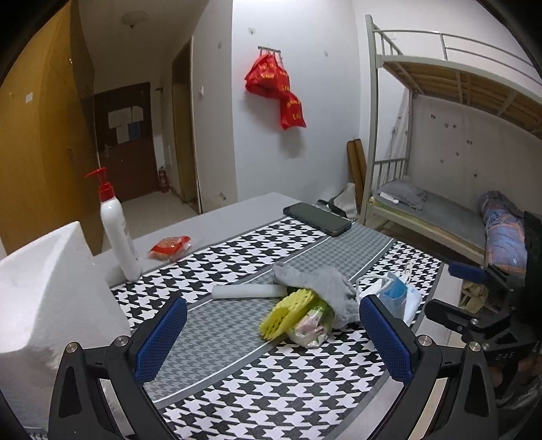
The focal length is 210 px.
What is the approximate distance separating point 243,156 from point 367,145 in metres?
1.55

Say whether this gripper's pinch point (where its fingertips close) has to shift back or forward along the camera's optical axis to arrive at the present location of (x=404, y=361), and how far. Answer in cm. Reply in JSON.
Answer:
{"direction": "back", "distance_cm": 7.3}

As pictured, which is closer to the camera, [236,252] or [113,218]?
[113,218]

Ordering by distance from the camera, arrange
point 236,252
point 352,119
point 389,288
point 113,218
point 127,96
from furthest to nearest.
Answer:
point 127,96, point 352,119, point 236,252, point 113,218, point 389,288

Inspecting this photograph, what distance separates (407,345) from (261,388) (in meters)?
0.17

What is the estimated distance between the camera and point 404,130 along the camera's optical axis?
1.64 m

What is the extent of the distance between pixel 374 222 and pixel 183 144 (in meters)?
2.43

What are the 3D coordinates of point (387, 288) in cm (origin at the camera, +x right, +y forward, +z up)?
(11.0, 17.4, -5.1)

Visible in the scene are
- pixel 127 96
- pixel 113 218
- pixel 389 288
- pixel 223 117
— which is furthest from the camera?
pixel 127 96

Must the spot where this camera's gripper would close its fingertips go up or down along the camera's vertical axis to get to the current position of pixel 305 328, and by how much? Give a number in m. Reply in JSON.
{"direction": "down", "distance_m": 0.066}

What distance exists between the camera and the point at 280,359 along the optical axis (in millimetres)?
200

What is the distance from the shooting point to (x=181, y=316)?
0.10 m

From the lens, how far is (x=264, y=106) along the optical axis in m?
1.25

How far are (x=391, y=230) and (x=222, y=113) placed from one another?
173.8cm

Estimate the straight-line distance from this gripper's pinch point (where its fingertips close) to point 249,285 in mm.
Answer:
168

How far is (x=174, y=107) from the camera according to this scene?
204.8 cm

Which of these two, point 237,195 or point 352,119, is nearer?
point 237,195

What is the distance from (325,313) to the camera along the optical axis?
21.8cm

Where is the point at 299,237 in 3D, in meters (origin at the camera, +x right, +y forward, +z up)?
(0.054, 0.424, -0.004)

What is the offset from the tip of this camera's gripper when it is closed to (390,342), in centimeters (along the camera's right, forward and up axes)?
(5.2, -5.9, -1.2)

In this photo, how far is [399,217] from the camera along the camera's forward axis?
1182 mm

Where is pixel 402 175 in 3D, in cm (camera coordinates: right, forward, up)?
(132.0, 176.7, 61.4)

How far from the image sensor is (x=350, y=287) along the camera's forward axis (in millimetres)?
249

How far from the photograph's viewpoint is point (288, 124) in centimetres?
135.3

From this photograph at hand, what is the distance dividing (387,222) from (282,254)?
1.86 m

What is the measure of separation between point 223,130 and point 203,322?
54.32 inches

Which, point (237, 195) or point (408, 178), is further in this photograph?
point (408, 178)
